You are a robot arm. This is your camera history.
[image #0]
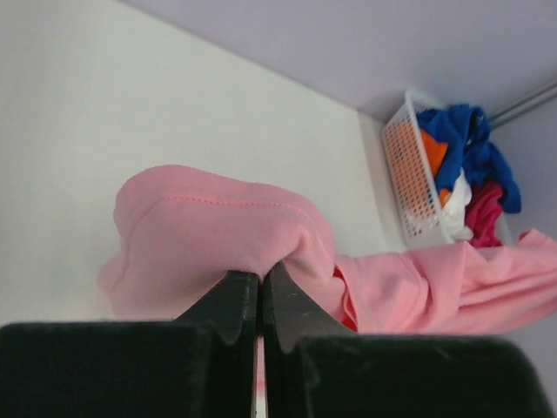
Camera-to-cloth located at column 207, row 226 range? 13.0 cm
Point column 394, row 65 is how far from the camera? 72.3 cm
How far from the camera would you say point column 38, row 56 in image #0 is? 43.6 cm
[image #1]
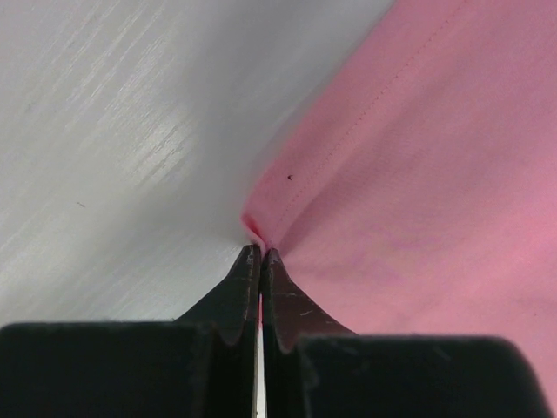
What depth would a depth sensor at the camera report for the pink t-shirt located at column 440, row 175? 14.6 cm
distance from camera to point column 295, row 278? 16.0 cm
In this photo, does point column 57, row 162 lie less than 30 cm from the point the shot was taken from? Yes
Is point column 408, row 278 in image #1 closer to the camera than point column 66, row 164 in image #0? Yes
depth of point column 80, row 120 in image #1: 12.9 cm
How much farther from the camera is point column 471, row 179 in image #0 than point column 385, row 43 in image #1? 68.3 cm
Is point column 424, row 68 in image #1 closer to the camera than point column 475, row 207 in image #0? Yes
